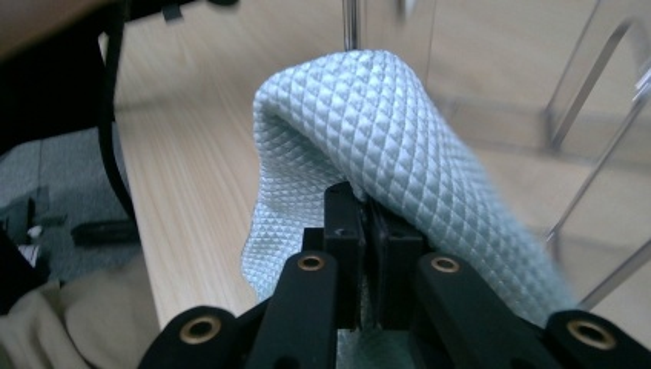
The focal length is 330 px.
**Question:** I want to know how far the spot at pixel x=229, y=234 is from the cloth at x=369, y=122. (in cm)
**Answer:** Roughly 12.5 centimeters.

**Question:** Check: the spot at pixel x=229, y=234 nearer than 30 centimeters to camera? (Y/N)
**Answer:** Y

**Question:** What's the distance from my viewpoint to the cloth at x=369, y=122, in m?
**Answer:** Its depth is about 0.080 meters.

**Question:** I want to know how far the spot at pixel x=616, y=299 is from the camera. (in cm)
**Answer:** 13.7 centimeters, roughly.

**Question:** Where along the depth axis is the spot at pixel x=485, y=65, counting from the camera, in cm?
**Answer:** It's about 25.8 centimeters away.

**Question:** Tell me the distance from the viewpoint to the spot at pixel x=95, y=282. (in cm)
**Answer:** It's about 28.6 centimeters away.

